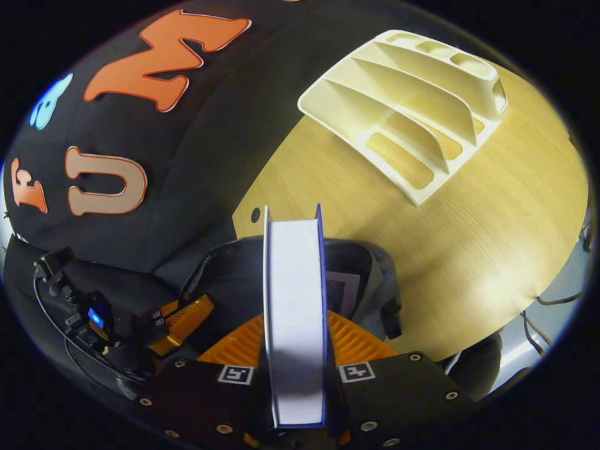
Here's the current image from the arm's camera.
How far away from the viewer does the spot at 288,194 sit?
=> Roughly 22.5 inches.
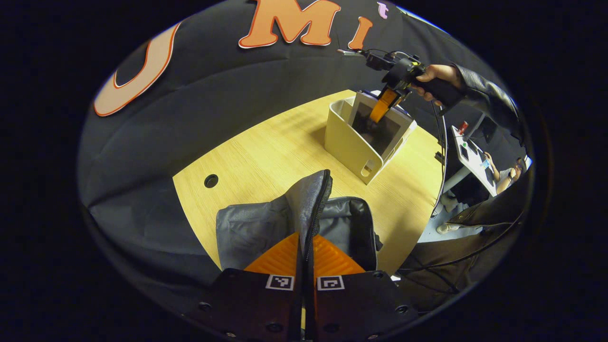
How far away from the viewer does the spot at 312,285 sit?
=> Roughly 2.5 inches.
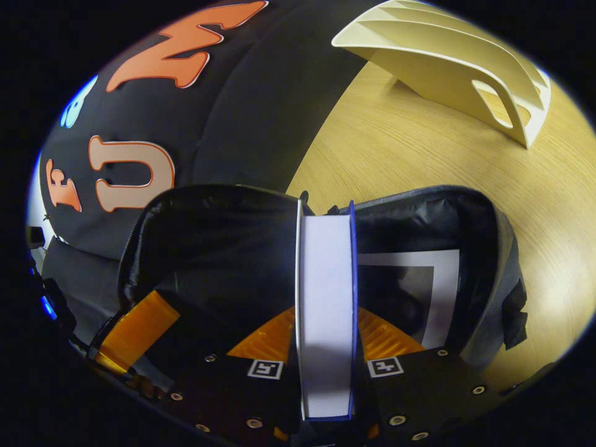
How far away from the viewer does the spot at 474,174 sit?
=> Roughly 6.2 inches.
